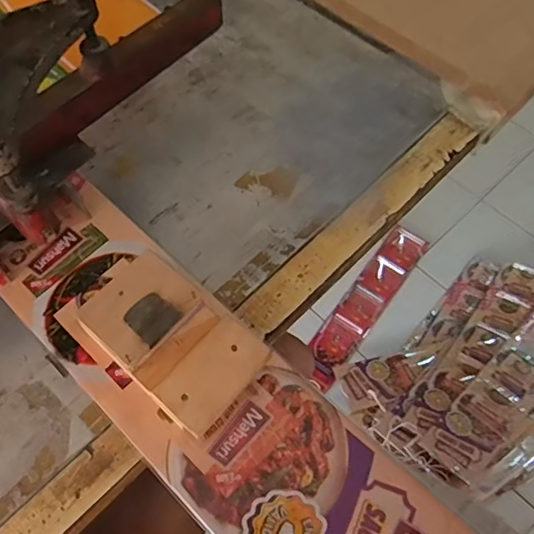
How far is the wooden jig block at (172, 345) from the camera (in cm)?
38.7
